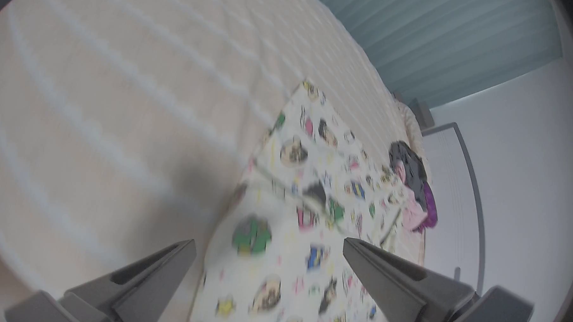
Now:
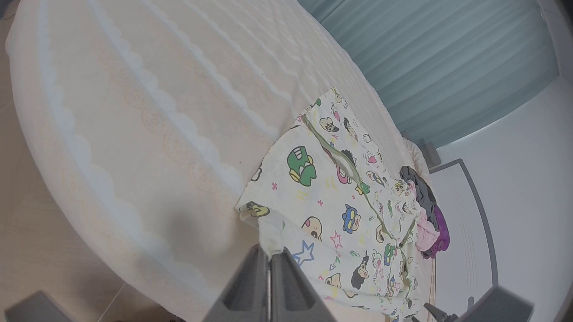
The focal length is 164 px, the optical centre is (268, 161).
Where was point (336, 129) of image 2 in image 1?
[304, 153]
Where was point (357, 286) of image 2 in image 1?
[324, 312]
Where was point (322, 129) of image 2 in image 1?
[283, 167]
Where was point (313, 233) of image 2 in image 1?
[270, 294]
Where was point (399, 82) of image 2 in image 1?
[391, 39]
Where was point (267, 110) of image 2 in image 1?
[201, 179]
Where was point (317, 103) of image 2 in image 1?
[278, 125]
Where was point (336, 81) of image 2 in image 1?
[312, 62]
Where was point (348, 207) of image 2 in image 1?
[313, 248]
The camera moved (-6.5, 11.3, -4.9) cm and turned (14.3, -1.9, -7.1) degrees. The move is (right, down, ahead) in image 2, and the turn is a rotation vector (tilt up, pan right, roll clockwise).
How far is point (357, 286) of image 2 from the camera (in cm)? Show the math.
Match in image 1: (324, 312)
Lens distortion: too large to triangulate
Estimated depth ~ 17.1 cm
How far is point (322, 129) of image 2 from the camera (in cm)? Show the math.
Match in image 1: (283, 167)
Lens distortion: small
Without the rotation = (283, 167) rotated by (-14.3, 1.9, 7.1) degrees = (286, 212)
Parallax in y = 212 - 129 = 83 px
Pixels from centre = 212 - 161 = 51 px
Depth = (focal length * move down - pixels from centre * move ahead) / parallax = (164 * 11.3 - 51 * (-4.9)) / 83 = (1853.2 - (-249.9)) / 83 = 2103.1 / 83 = 25.3 cm
